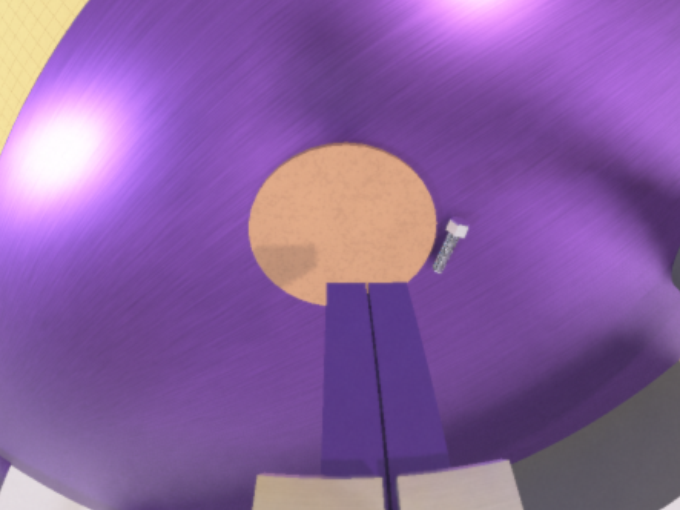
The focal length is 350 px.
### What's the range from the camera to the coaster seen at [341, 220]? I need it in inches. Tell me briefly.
The camera is 6.0 in from the coaster seen at [341, 220].

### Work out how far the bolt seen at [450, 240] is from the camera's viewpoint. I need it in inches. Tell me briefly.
It's roughly 6.2 in from the lens.

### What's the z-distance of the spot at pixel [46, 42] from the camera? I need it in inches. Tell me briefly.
21.4 in.

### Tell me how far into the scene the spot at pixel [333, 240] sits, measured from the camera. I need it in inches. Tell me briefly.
6.2 in.

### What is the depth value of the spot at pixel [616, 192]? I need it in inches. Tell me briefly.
It's about 6.1 in away.

